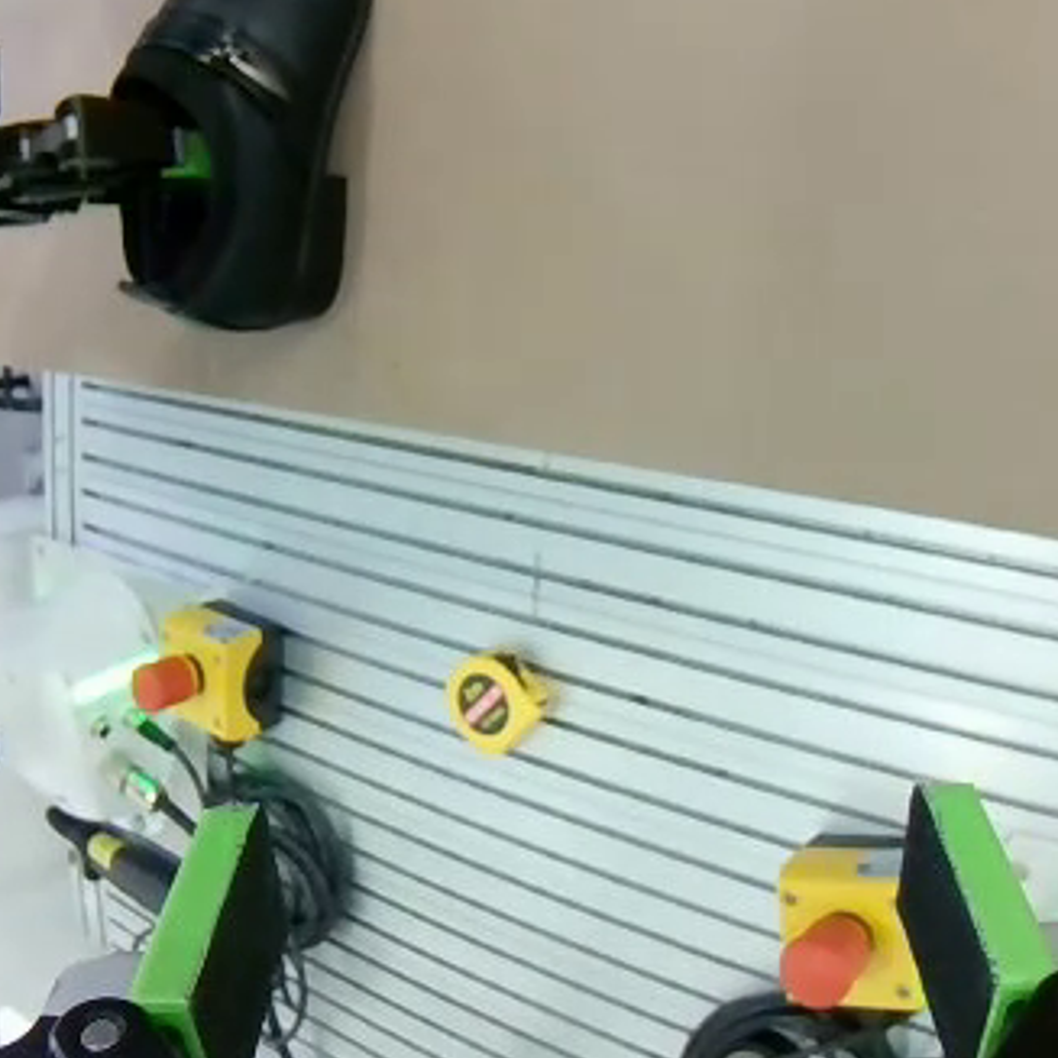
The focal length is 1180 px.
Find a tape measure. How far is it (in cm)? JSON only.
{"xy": [496, 697], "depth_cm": 70.2}
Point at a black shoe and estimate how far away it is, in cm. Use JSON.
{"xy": [244, 56], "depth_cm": 48.4}
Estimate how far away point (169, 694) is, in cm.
76.7
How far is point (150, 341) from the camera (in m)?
0.65
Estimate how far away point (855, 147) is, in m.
0.42
